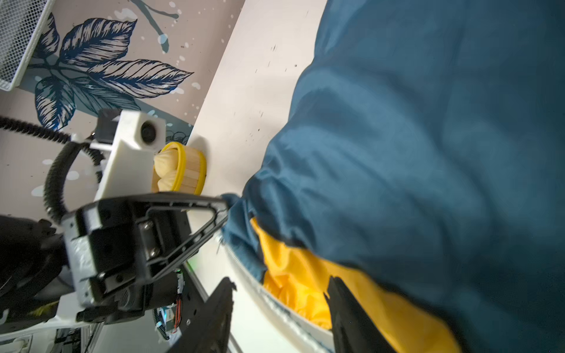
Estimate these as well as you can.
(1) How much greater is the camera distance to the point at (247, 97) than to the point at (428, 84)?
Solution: 14.2 inches
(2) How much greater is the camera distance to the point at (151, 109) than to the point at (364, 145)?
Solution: 18.1 inches
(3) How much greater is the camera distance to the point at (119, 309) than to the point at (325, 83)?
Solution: 6.4 inches
